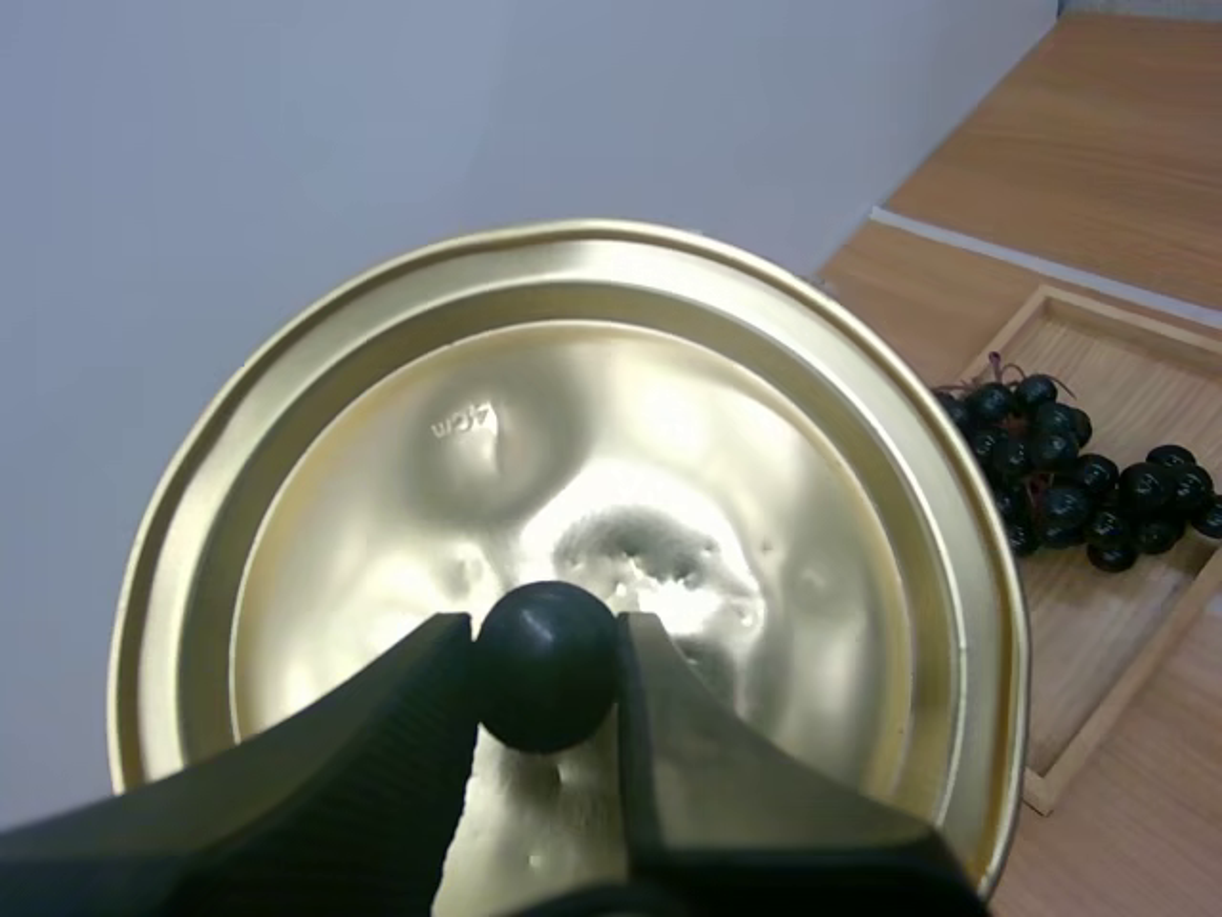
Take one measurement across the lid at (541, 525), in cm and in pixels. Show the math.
Actual size ≈ 16.1 cm
Edges: (164, 480), (1017, 582)
Size in pixels = √((1017 − 164)² + (582 − 480)²) = 859 px
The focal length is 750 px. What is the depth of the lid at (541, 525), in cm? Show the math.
Distance from the camera = focal length × actual size ÷ size in pixels = 750 × 16.1 ÷ 859 = 14.1 cm
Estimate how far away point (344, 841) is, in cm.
7.2
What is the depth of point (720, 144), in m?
0.428
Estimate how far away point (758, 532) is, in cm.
14.4
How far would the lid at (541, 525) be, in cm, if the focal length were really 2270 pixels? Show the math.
Distance from the camera = focal length × actual size ÷ size in pixels = 2270 × 16.1 ÷ 859 = 42.5 cm
